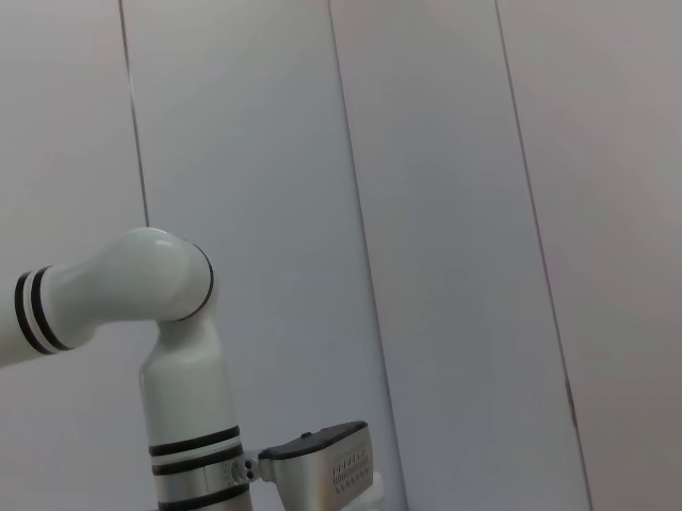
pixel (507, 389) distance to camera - 0.788 m
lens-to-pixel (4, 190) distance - 0.842 m
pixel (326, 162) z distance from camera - 1.081 m
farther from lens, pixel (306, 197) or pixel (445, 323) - pixel (306, 197)
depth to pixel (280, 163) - 1.040 m
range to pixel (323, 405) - 1.008 m
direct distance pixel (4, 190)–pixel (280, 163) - 0.394 m
